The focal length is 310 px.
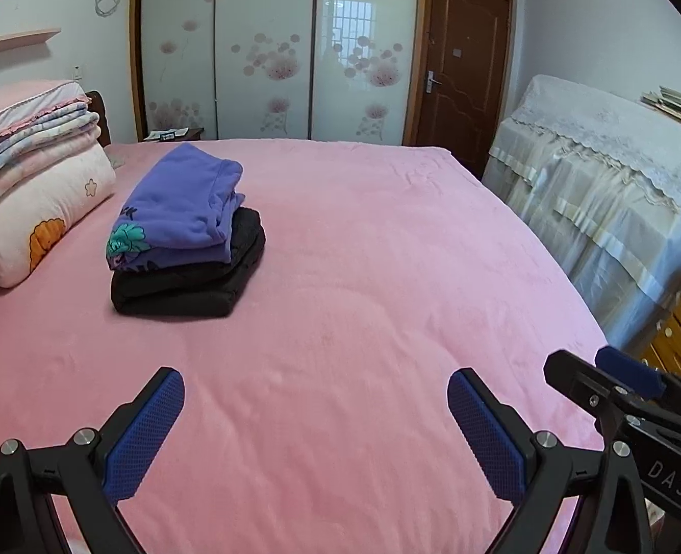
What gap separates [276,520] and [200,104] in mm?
2654

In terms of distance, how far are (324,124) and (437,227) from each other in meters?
1.702

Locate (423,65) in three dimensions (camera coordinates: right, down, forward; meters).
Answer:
(0.656, -1.577, 1.918)

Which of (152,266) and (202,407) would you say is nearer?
(202,407)

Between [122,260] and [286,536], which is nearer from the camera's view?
[286,536]

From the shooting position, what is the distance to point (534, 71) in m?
1.757

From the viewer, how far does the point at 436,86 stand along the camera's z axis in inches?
97.03

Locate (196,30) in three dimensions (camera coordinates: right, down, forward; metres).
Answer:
(-1.044, -1.901, 1.664)

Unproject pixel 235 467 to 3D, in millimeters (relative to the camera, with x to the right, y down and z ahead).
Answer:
(-133, 252, 342)

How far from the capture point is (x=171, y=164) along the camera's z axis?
2.007 ft

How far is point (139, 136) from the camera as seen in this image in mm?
2068

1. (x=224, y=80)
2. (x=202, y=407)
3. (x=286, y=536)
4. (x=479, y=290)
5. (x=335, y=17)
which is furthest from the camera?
(x=224, y=80)

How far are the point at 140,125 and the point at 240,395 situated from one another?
266.1 cm

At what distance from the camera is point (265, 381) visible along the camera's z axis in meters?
0.454

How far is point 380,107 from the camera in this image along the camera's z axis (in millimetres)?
2110

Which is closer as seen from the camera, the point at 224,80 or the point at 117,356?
the point at 117,356

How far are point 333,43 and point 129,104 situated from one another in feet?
5.446

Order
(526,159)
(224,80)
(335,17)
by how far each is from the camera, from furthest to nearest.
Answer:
(224,80), (335,17), (526,159)

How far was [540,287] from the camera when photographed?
2.341 feet

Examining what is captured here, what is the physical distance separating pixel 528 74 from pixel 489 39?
62.4 centimetres

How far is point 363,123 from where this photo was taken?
2193mm

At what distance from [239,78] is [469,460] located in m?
2.550

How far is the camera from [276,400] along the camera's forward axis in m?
0.429
